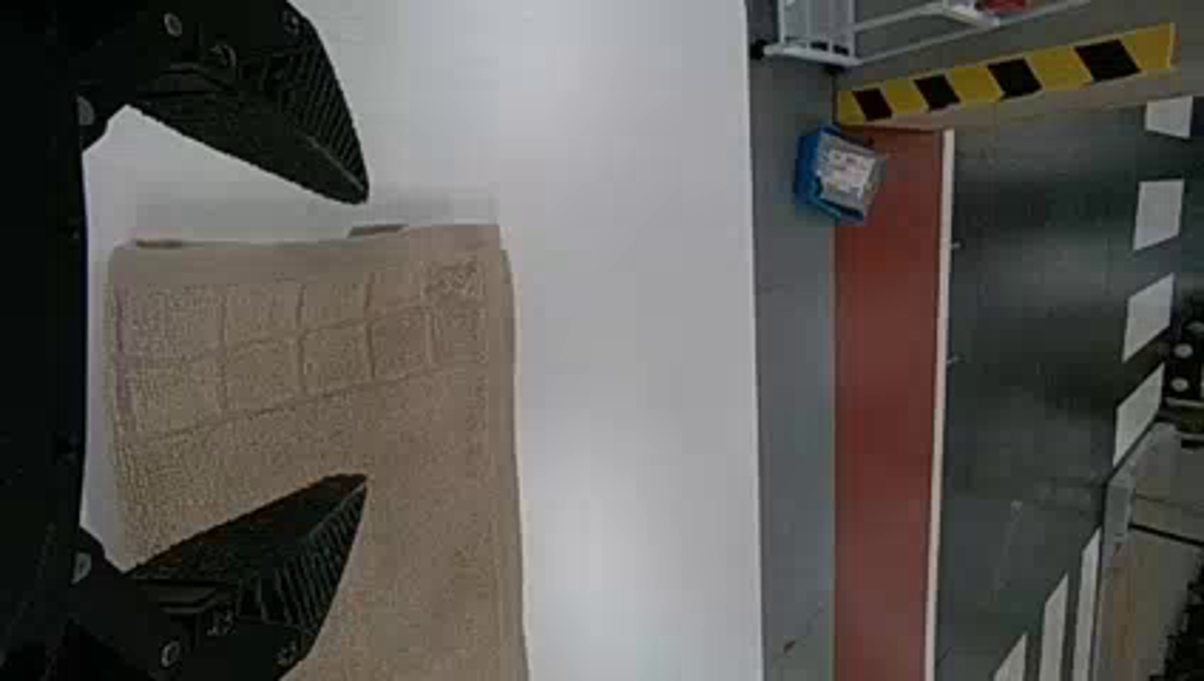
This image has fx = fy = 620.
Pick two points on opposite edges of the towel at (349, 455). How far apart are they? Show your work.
Physical size ≈ 17.4 cm
Edges: (110, 461), (513, 451)
Size in the image = √((513 - 110)² + (461 - 451)²) = 403 px
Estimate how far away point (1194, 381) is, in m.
6.488
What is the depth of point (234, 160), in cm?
24.3
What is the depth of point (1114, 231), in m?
4.522
